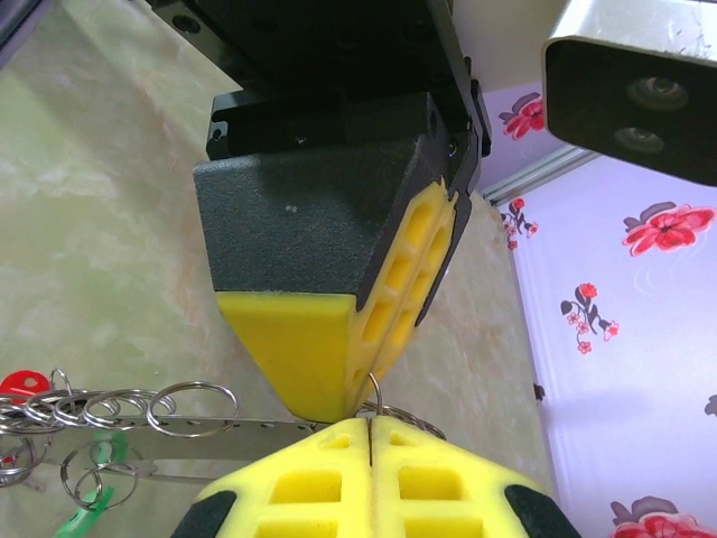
- I'd like the distance from the camera to the spot at x=210, y=411.
A. 0.292 m
B. 0.137 m
- A. 0.292 m
- From the camera, how far is the red tag at x=16, y=383?
A. 0.221 m
B. 0.058 m
C. 0.113 m
- A. 0.221 m
- What's the depth of the spot at x=299, y=296 in this frame?
A. 0.060 m
B. 0.090 m
- B. 0.090 m
- What's the distance from my viewpoint to the spot at x=77, y=290?
A. 0.446 m
B. 0.153 m
C. 0.763 m
D. 0.261 m
- D. 0.261 m
- Estimate how far from the lens the spot at x=588, y=495 is.
A. 0.293 m
B. 0.583 m
- B. 0.583 m
- Does the camera see the spot at x=548, y=480 from a shorter distance than the spot at x=375, y=178?
A. Yes
B. No
- B. No
- Guess how far the spot at x=481, y=381 is from the lens.
A. 0.560 m
B. 0.269 m
- A. 0.560 m
